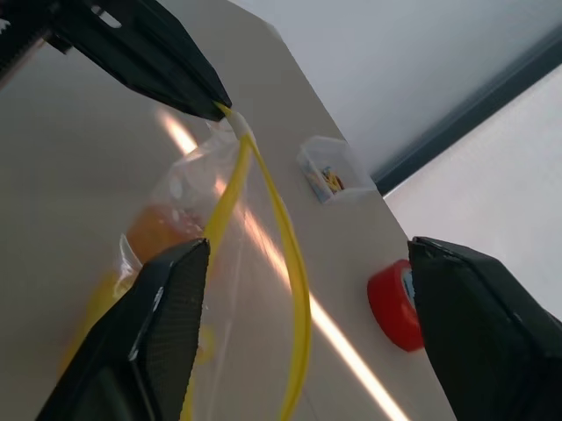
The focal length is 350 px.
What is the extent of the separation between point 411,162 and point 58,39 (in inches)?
34.45

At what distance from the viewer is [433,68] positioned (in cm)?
86.2

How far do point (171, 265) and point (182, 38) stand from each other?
0.102 meters

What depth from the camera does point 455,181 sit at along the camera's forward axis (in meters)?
0.817

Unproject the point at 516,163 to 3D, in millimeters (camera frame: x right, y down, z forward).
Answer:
(525, -102, 743)

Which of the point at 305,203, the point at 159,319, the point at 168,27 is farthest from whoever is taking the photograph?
the point at 305,203

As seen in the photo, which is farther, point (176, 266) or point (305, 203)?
point (305, 203)

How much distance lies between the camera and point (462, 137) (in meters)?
0.822

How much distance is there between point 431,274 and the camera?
0.276 feet

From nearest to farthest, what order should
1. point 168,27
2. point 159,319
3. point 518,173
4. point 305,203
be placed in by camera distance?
point 159,319 → point 168,27 → point 305,203 → point 518,173

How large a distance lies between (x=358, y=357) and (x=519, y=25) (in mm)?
881

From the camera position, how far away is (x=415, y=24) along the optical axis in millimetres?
865

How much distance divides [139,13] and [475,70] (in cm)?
92.5

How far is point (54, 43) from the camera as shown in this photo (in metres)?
0.132

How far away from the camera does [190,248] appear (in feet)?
0.284

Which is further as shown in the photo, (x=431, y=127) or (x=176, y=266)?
(x=431, y=127)

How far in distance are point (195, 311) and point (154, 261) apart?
0.063 ft

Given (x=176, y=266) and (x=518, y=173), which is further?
(x=518, y=173)

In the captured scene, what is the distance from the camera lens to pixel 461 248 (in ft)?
0.269

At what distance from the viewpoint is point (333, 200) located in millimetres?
498

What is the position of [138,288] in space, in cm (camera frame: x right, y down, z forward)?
(-2.7, 1.5, 6.8)

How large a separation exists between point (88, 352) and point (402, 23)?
3.365ft

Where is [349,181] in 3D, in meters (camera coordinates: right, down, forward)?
(0.118, -0.048, 0.560)
